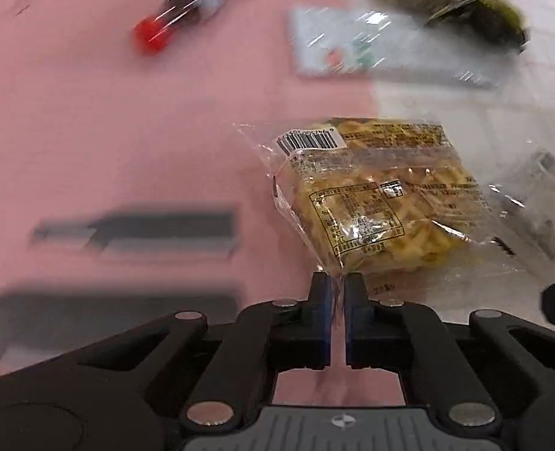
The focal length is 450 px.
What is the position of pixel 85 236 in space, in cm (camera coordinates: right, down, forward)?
(-9.1, 0.7, 19.8)

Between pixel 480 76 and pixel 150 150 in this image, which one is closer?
pixel 150 150

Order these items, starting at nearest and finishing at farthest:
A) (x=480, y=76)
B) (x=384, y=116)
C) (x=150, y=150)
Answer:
1. (x=150, y=150)
2. (x=384, y=116)
3. (x=480, y=76)

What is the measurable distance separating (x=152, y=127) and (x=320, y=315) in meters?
0.161

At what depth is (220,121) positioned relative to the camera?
0.768 feet

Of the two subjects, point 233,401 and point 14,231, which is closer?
point 233,401

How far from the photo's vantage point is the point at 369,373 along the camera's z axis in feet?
0.592

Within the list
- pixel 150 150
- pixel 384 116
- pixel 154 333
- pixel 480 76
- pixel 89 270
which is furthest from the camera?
pixel 480 76

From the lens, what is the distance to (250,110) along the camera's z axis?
0.240 meters

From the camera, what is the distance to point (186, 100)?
0.239 meters

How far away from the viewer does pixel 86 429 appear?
0.059 metres

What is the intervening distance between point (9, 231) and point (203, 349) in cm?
15.6

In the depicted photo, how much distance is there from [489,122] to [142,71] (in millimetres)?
218

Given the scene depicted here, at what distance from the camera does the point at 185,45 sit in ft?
0.851

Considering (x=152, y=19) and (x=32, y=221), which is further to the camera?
(x=152, y=19)

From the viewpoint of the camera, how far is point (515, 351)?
2.94 inches

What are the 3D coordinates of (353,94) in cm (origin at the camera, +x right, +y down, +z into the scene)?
(4.4, -7.8, 25.3)

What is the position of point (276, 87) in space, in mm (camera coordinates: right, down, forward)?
(-2, -80, 249)

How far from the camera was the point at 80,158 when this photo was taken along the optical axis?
8.48 inches

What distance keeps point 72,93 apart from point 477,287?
24.7 cm

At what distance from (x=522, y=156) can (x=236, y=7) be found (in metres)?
0.217

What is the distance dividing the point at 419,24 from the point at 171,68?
7.04 inches

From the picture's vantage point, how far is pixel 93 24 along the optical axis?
26.3 centimetres
